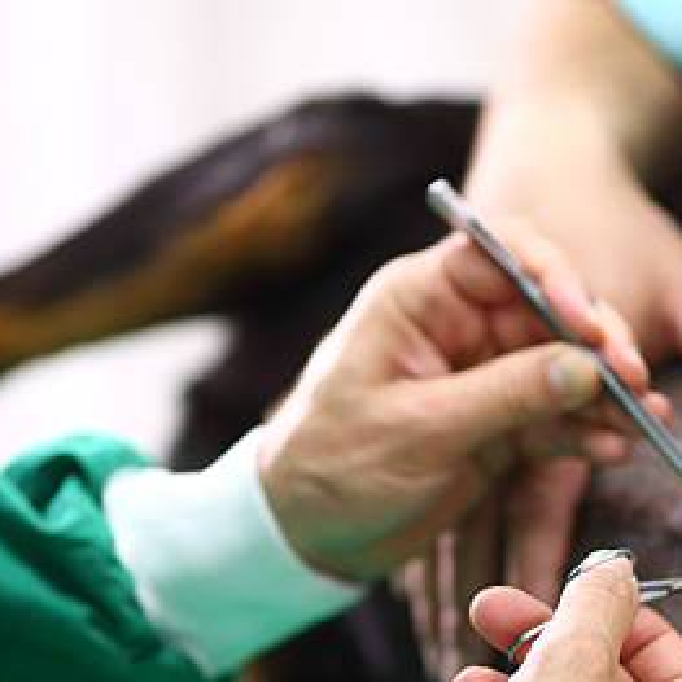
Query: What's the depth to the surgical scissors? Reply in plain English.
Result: Roughly 31.6 inches from the viewpoint.
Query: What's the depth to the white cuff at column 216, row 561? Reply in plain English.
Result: Roughly 35.2 inches from the viewpoint.
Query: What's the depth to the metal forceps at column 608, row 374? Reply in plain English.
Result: Roughly 33.7 inches from the viewpoint.
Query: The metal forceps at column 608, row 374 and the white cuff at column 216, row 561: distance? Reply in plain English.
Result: About 5.4 inches apart.
